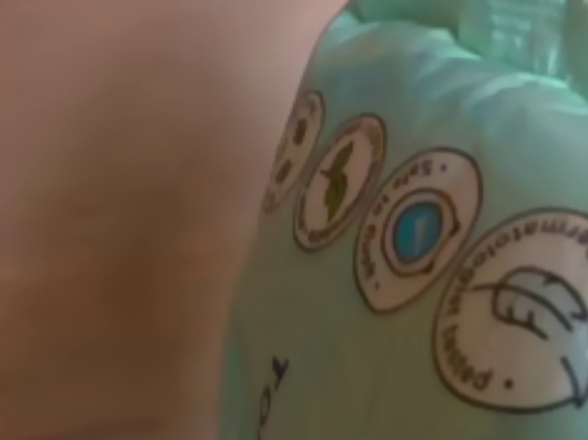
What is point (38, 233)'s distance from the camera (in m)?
0.311

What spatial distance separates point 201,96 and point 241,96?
0.015 m

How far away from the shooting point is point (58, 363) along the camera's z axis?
0.317 m

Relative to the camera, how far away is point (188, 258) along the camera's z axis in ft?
1.032

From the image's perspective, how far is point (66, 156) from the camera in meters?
0.308

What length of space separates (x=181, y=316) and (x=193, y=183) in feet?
0.169

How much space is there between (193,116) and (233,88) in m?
0.018

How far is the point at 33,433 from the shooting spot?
320mm

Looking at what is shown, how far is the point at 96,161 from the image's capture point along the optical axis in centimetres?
30.9

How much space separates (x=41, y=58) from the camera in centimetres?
30.4

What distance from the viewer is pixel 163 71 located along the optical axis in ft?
1.003

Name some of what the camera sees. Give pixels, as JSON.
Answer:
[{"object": "green packet", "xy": [539, 326]}]

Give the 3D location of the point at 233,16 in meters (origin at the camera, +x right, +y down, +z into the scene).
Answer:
(-0.022, -0.076, 0.304)

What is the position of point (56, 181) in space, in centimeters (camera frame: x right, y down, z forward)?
(-8.8, -1.4, 30.9)
